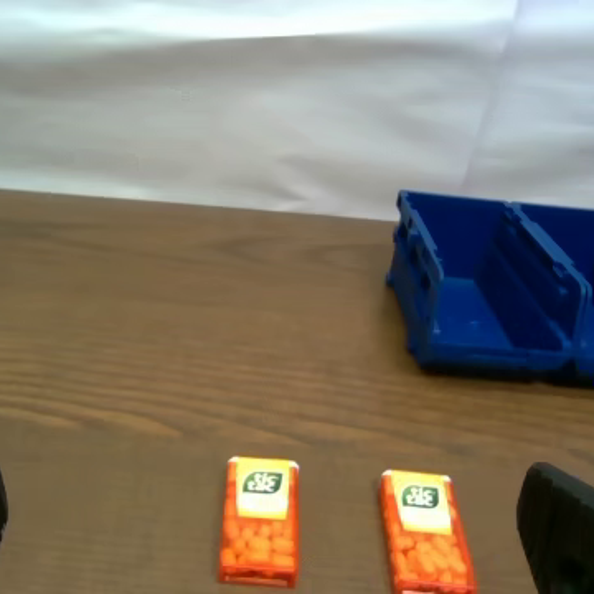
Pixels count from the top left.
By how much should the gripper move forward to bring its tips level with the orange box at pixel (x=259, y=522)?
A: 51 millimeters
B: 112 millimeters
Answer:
B
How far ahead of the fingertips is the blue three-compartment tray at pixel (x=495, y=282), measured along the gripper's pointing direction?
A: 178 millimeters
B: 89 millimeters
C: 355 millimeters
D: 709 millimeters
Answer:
C
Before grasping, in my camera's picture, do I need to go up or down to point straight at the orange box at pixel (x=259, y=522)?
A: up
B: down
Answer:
B
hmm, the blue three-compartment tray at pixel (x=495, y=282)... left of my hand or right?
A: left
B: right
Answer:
B
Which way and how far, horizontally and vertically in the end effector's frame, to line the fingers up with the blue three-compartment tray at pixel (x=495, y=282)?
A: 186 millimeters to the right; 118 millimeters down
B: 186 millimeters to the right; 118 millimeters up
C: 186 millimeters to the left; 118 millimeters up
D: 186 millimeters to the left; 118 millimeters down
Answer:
A
